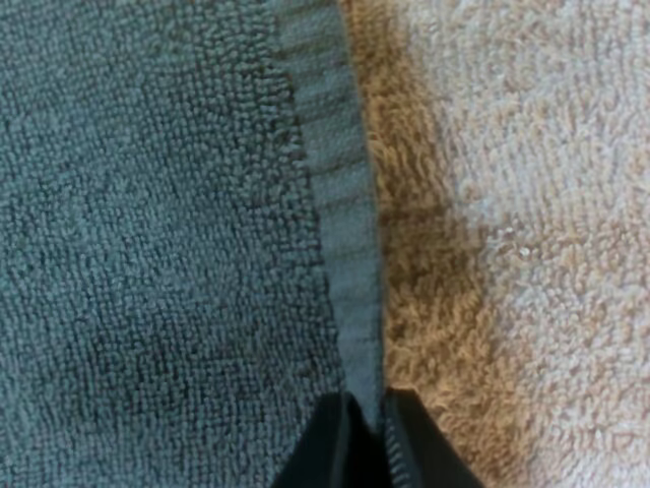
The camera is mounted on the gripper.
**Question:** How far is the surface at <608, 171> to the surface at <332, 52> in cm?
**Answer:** Roughly 5.9 centimeters.

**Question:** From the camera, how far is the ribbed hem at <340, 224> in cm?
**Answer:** Roughly 12.6 centimeters.

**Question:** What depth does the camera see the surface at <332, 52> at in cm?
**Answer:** Roughly 12.2 centimeters.

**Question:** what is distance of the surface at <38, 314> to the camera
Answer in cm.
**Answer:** Roughly 13.8 centimeters.

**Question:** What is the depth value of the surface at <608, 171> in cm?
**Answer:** Roughly 12.4 centimeters.

